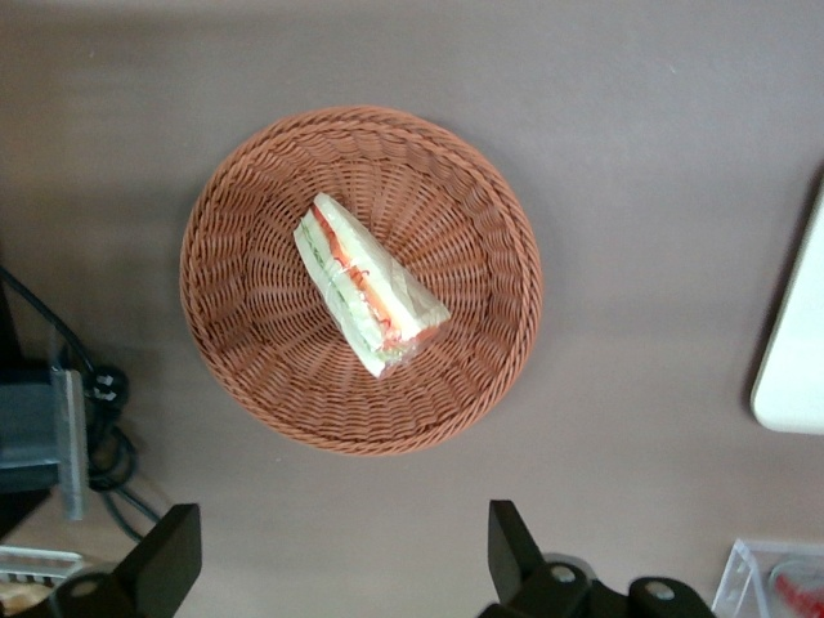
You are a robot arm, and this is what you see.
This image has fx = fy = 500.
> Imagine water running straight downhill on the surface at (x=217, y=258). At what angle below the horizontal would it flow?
around 61°
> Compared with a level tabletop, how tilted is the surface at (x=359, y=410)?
around 59°
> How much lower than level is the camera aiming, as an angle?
around 72°
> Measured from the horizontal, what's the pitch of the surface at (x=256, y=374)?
around 58°
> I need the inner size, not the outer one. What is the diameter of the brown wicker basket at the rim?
around 26.8 centimetres
